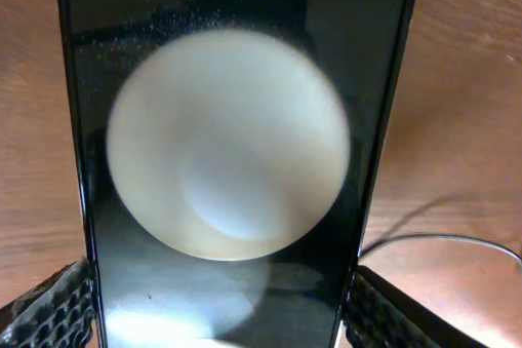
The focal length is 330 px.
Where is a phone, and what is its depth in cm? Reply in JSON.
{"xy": [174, 298], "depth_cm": 9.4}
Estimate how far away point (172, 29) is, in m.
0.07
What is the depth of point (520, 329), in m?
0.56
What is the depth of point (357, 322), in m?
0.09
